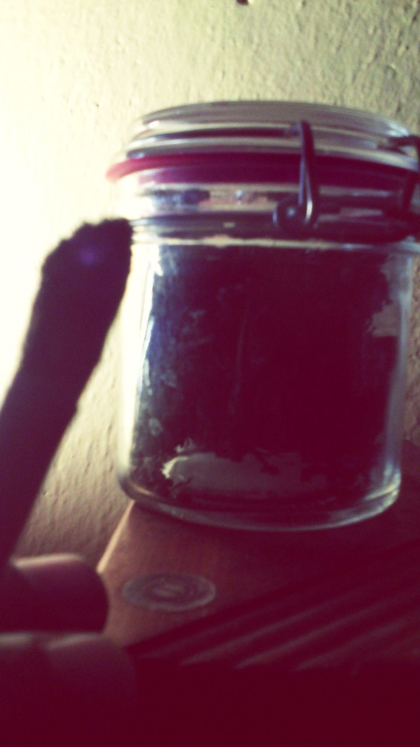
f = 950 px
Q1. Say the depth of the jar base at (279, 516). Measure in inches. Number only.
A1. 12.0

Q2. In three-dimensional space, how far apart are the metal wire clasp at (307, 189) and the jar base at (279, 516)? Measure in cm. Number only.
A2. 10.3

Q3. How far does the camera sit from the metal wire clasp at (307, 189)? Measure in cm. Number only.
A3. 28.5

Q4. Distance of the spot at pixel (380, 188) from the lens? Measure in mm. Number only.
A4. 299

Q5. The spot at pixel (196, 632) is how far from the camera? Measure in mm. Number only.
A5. 257

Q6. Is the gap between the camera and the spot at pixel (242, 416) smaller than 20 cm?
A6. no

